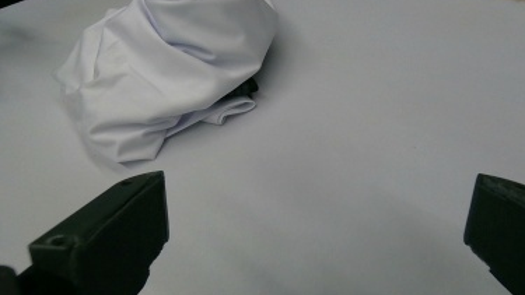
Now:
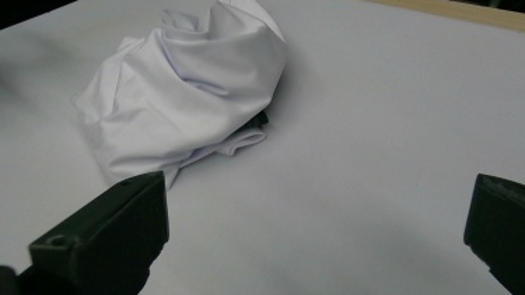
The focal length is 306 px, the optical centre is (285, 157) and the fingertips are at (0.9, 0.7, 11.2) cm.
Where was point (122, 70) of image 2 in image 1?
[103, 36]
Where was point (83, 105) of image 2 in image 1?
[63, 75]
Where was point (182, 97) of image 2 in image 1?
[167, 61]
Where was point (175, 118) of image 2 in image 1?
[160, 82]
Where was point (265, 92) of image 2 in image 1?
[254, 58]
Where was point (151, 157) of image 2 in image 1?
[135, 123]
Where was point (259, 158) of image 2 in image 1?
[249, 128]
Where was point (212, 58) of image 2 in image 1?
[197, 19]
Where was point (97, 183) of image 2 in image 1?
[79, 156]
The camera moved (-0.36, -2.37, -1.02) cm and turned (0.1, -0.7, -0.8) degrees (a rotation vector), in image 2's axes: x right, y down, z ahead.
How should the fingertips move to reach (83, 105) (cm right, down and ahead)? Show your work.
Match in image 1: (63, 75)
Lens distortion: small
With the camera's turn undone = (63, 75) rotated by (-0.1, 0.7, 0.8) degrees = (70, 73)
Parallax in y = 73 − 105 = -32 px
Pixels from centre = 73 − 157 = -84 px
Depth = (focal length × move down − pixels from centre × move ahead) ÷ parallax = (306 × (-2.37) − (-84) × (-1.02)) ÷ (-32) = (-725.22 − 85.68) ÷ (-32) = -810.9 ÷ (-32) = 25.3 cm
Right of the camera ≈ -16.9 cm
Down from the camera ≈ -4.4 cm
From the fingertips = (right, down, depth) − fingertips = (-16.9, -4.4, 25.3) − (0.9, 0.7, 11.2) = (-17.8, -5.1, 14.1) cm
Would closing now pinch that exact spot? no
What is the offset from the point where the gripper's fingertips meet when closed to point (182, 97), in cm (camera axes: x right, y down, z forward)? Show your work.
Match in image 1: (167, 61)
Lens distortion: small
With the camera's turn undone = (167, 61) rotated by (-0.1, 0.7, 0.8) degrees = (173, 60)
Parallax in y = 60 − 97 = -37 px
Pixels from centre = 60 − 157 = -97 px
Depth = (focal length × move down − pixels from centre × move ahead) ÷ parallax = (306 × (-2.37) − (-97) × (-1.02)) ÷ (-37) = (-725.22 − 98.94) ÷ (-37) = -824.16 ÷ (-37) = 22.3 cm
Right of the camera ≈ -7.6 cm
Down from the camera ≈ -4.5 cm
From the fingertips = (right, down, depth) − fingertips = (-7.6, -4.5, 22.3) − (0.9, 0.7, 11.2) = (-8.5, -5.2, 11.1) cm
Would closing now pinch that exact spot? no
